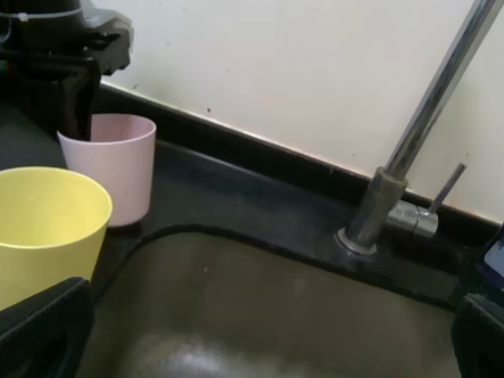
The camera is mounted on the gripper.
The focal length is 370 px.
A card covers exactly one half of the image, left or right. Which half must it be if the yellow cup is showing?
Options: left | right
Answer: right
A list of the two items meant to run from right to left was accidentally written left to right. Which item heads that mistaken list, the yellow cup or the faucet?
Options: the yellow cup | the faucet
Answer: the yellow cup
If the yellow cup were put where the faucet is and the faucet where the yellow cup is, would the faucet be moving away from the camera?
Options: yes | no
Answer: no
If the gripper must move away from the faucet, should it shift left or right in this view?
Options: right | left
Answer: left
